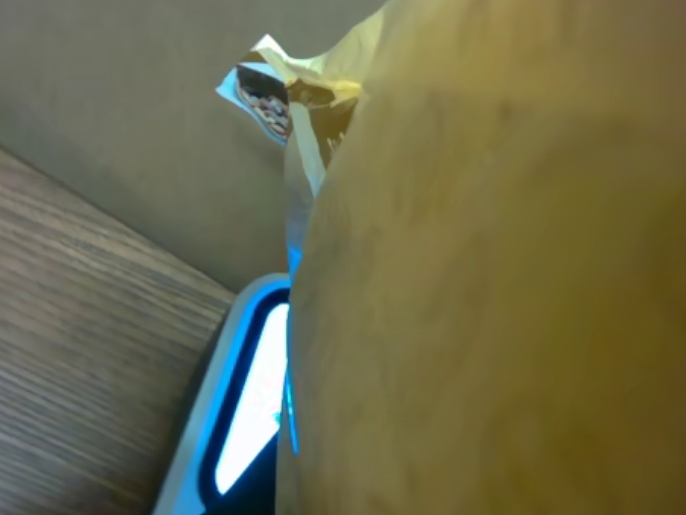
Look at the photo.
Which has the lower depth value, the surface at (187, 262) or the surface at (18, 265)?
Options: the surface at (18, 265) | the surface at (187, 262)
the surface at (18, 265)
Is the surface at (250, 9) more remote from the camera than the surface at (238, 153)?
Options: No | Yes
No
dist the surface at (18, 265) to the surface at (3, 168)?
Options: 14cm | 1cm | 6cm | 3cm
6cm
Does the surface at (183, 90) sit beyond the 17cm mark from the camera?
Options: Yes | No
Yes
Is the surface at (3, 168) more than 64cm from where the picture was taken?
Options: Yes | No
No
